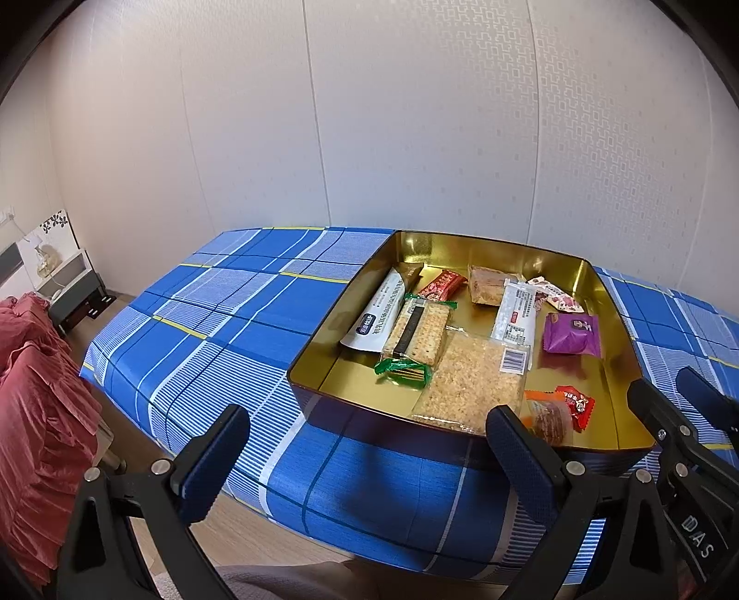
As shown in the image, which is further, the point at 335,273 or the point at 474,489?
the point at 335,273

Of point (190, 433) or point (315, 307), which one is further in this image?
point (315, 307)

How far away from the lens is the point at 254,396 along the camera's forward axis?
0.240 meters

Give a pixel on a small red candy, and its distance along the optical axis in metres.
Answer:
(575, 402), 0.175 metres

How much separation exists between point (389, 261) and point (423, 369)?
0.180m

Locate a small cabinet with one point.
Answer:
(69,281)

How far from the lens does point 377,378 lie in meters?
0.248

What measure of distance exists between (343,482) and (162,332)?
0.334 meters

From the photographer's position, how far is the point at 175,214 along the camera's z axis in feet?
2.333

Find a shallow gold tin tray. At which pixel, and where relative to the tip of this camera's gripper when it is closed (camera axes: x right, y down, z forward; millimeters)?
(485, 251), offset (158, -128, 216)

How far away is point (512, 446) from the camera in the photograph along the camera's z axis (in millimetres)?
83

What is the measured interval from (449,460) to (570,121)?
0.503 meters

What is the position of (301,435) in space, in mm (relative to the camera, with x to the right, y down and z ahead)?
(-51, 90, 206)

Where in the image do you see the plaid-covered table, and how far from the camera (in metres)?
(222,313), 0.350 metres

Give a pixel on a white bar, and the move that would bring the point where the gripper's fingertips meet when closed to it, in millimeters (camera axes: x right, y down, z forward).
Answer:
[515, 313], offset (146, -42, 121)

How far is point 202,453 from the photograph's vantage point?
0.070 m

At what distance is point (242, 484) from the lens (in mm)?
182

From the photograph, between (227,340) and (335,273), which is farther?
(335,273)

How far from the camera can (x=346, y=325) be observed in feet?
0.907

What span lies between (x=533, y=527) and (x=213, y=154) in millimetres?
845

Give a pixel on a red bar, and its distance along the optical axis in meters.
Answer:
[441,283], 0.322 meters

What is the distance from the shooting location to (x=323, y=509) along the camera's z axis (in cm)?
16.1

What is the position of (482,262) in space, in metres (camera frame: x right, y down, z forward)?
(0.157, -0.079, 0.356)
